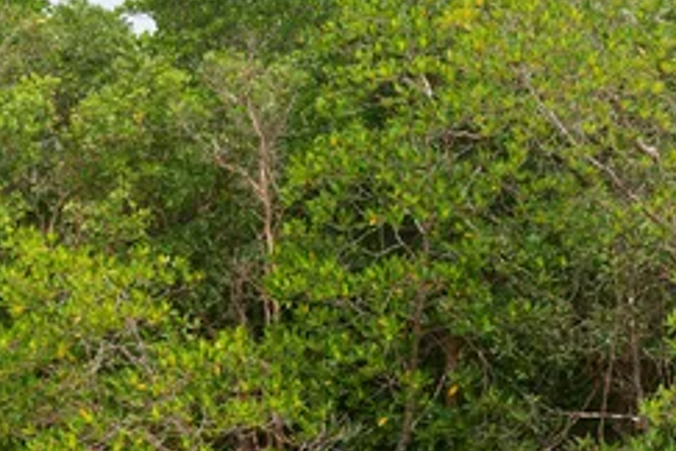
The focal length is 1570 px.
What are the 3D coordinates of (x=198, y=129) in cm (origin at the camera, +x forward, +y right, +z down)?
(1321, -116, -80)

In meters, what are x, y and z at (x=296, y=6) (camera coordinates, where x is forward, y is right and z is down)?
(14.84, -0.39, -2.04)

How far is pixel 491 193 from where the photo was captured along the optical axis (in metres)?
11.7

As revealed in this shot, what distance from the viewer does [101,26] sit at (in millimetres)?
15631

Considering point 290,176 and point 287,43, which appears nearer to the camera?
point 290,176

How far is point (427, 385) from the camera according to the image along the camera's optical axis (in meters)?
12.4

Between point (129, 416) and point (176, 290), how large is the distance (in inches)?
97.9

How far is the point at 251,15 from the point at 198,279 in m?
3.44

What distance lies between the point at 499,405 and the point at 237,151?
3097mm

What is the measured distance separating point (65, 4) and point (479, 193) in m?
6.38

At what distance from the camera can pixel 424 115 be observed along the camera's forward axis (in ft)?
38.5

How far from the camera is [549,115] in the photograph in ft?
36.6

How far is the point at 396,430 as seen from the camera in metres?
12.3

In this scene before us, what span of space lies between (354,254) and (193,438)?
276 centimetres

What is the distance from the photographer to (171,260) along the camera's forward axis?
12350mm

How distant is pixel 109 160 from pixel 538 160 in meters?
3.64

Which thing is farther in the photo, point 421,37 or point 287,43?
point 287,43

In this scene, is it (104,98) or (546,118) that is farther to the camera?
(104,98)

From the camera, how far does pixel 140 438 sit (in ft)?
34.5

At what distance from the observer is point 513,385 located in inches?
486

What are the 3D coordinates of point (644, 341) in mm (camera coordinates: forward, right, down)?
(12445, 2432, 917)
